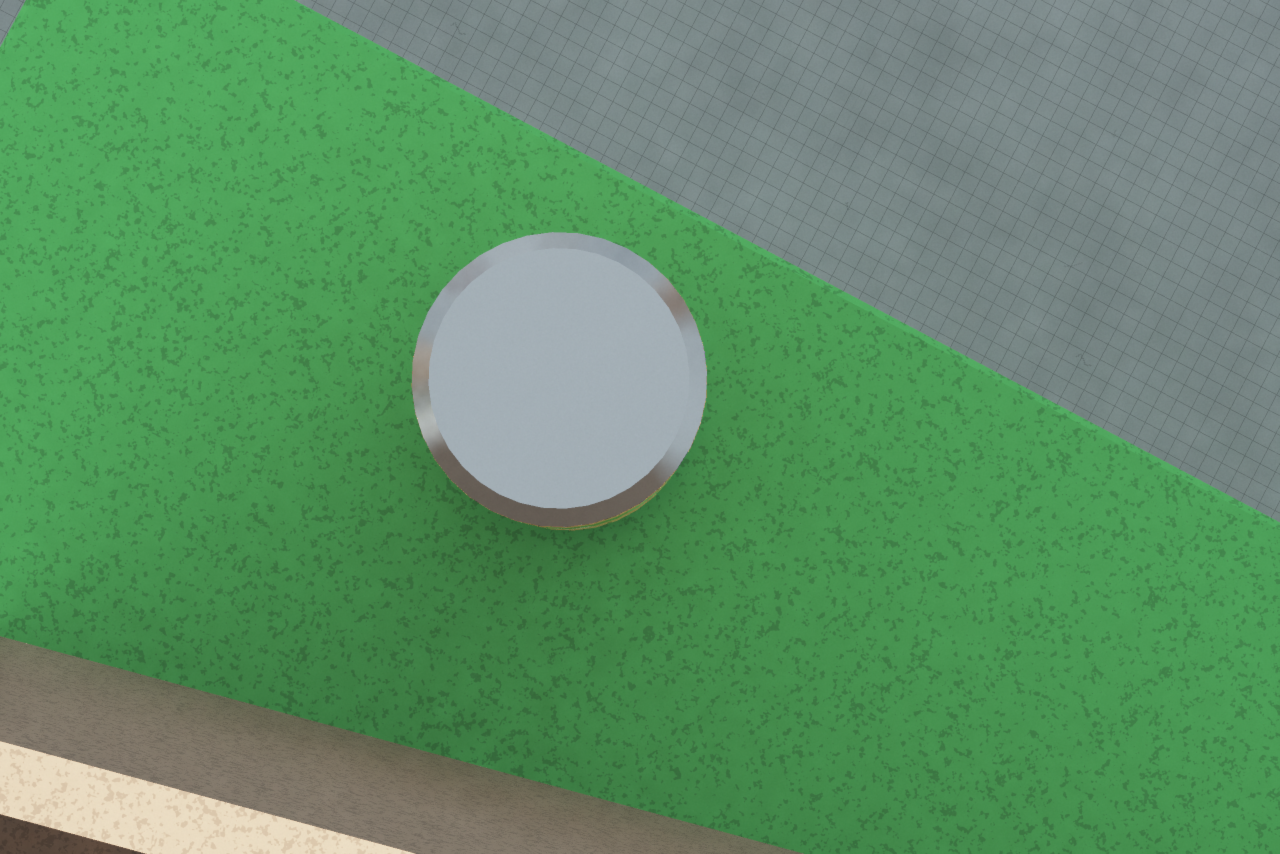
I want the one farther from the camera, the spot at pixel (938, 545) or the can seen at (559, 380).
The spot at pixel (938, 545).
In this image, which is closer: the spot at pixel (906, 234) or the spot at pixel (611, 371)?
The spot at pixel (611, 371).
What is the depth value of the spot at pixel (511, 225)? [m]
Around 0.759m.
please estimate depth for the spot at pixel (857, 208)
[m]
Around 1.412m.
